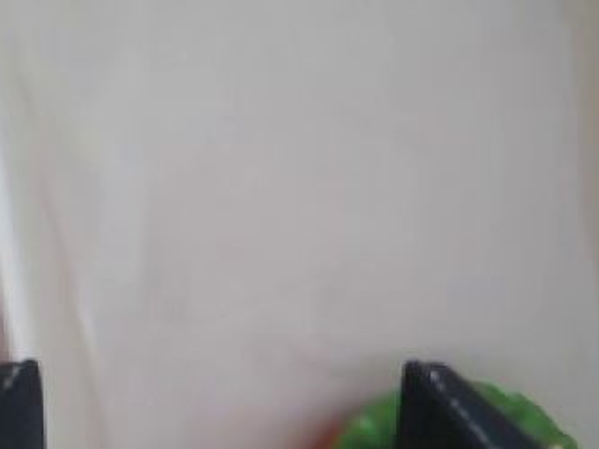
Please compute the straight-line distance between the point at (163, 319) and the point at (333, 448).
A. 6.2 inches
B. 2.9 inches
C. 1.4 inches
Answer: B
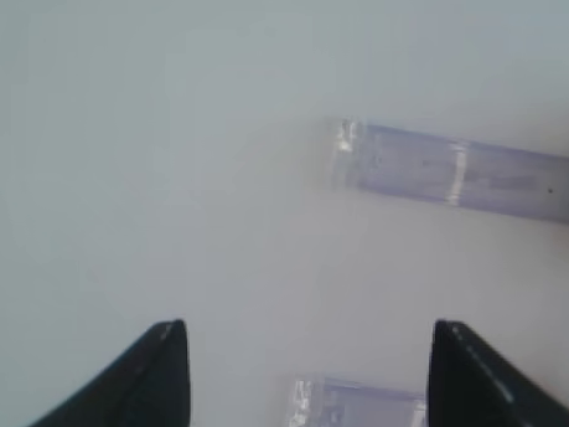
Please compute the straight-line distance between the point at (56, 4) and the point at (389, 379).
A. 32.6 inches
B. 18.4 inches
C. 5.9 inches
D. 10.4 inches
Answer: D
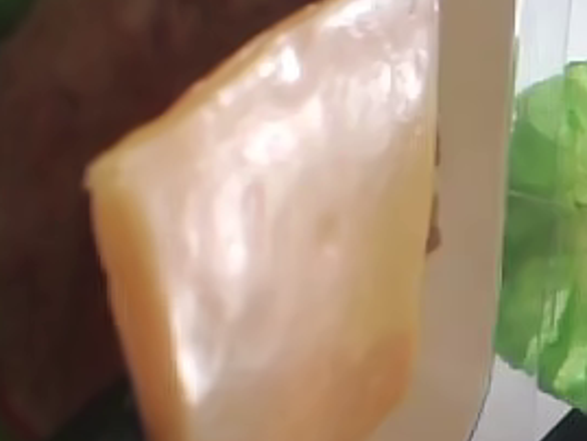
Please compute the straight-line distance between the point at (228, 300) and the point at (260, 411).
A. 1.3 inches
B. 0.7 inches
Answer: B
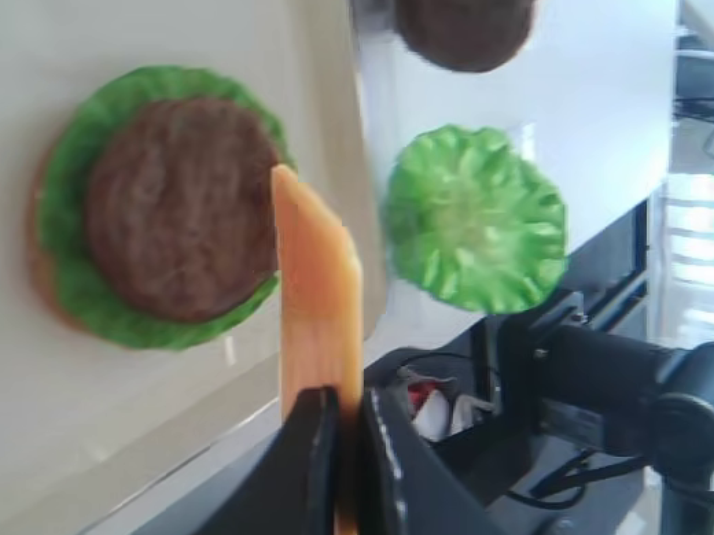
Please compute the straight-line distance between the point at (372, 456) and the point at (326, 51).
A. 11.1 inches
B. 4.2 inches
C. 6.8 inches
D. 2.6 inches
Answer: A
